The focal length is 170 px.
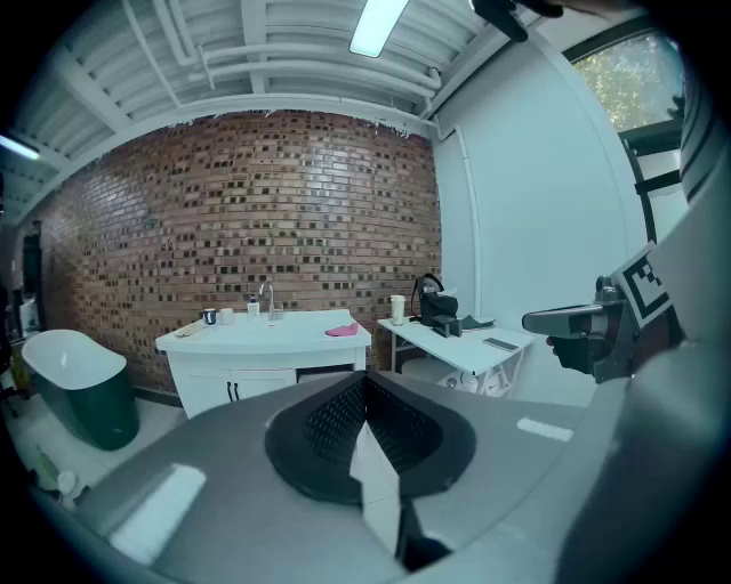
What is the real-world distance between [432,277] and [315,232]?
853 millimetres

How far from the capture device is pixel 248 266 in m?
1.003

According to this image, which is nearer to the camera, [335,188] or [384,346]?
[335,188]

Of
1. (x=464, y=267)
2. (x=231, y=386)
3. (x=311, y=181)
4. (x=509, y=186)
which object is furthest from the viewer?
(x=464, y=267)

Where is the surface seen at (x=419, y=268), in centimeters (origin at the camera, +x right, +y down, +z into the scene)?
(45.5, -18.1, 142.1)

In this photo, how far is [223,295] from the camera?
95.7cm

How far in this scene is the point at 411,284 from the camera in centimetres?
140.4

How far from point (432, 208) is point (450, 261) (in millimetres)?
523

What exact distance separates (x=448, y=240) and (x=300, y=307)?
4.348ft

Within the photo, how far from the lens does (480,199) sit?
1034mm

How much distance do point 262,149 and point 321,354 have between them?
4.765 ft

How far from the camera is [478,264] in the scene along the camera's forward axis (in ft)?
3.599

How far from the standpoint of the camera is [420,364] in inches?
46.13

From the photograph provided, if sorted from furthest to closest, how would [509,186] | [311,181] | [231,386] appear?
[311,181]
[509,186]
[231,386]

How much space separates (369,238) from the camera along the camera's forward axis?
126.0 cm

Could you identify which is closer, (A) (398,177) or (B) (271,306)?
(B) (271,306)

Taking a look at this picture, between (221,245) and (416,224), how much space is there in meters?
1.487

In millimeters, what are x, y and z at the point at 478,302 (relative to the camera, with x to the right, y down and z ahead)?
(794, 93, 1099)

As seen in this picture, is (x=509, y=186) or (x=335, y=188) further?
(x=335, y=188)

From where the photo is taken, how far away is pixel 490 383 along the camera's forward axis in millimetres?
663

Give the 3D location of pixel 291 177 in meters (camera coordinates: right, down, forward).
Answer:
(-0.528, -0.802, 1.044)

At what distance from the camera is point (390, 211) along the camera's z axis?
4.267 feet

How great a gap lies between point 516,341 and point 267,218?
1.634m
